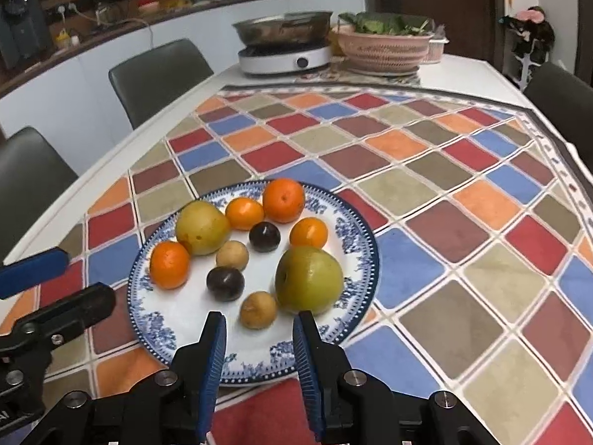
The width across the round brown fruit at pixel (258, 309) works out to 24 mm.
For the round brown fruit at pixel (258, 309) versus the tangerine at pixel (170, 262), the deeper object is the tangerine.
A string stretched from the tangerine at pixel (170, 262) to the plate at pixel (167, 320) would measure 47 mm.
